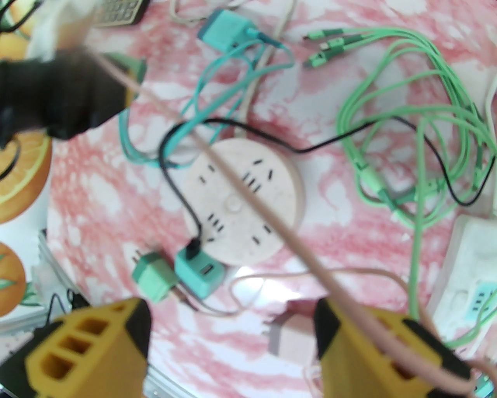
How far does the hand have to reach forward to get level with the round socket at (240, 201)? No need to be exact.
5 inches
